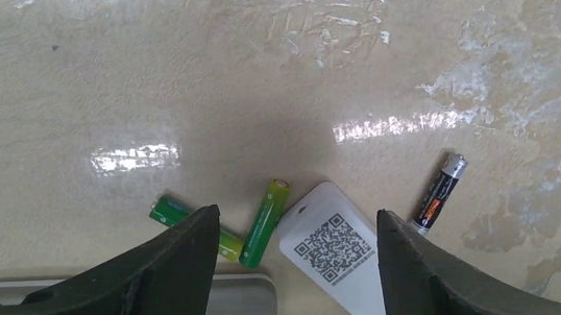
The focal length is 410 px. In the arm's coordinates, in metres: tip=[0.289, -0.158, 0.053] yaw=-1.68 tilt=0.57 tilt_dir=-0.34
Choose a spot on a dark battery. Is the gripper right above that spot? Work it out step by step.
Dark battery: at (455, 165)
Spot straight below the gripper: (287, 178)
Error right in the image ≈ 0.079 m
Error up in the image ≈ 0.006 m
Image right, in the arm's axes = (cos(yaw), sin(yaw)) = (cos(-1.68), sin(-1.68)) = (-0.109, -0.994)
Image up, in the arm's axes = (-sin(yaw), cos(yaw)) = (0.994, -0.109)
Move = error right · image right + error up · image up = 0.079 · (-0.109, -0.994) + 0.006 · (0.994, -0.109) = (-0.003, -0.079) m
Target = tip + move = (0.289, -0.158) + (-0.003, -0.079) = (0.286, -0.237) m
Distance to move = √((-0.003)² + (-0.079)²) = 0.079 m
Lined up (within 0.02 m)? 0.079 ≥ 0.02, so no
